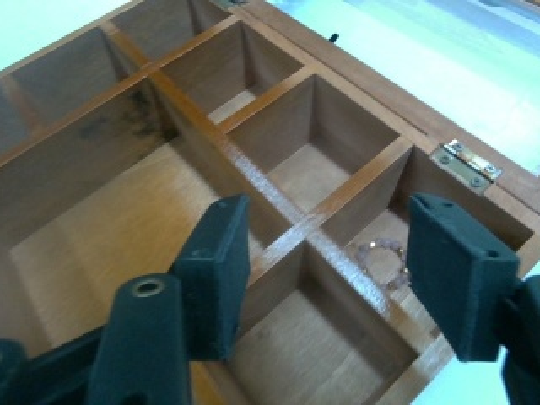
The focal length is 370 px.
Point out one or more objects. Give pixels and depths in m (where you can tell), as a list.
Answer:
- brass hinge (466, 164): 0.146 m
- small pinkish bead ring (382, 260)
- dividers (277, 198): 0.150 m

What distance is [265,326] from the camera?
6.83 inches

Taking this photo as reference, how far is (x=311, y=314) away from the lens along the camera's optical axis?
0.173 meters

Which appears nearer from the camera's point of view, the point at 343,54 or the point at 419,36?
the point at 343,54

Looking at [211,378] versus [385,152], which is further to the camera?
[385,152]

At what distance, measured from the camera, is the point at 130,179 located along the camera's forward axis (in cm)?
22.8

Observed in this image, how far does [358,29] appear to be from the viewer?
275 millimetres

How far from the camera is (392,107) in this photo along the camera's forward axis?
6.54 inches

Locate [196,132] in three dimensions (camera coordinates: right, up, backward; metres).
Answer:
(-0.035, 0.034, -0.183)

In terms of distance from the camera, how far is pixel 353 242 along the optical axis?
187 millimetres

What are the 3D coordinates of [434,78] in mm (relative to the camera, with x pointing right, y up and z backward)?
(114, 86, -244)

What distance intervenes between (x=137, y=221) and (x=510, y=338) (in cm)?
19.1

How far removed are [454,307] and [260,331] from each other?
0.113 metres

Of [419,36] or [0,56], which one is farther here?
[0,56]

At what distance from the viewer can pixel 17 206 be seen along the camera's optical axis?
0.203 meters

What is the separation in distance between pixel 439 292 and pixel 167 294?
0.194ft

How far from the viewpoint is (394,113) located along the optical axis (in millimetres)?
163

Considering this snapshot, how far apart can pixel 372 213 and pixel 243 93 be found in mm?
126
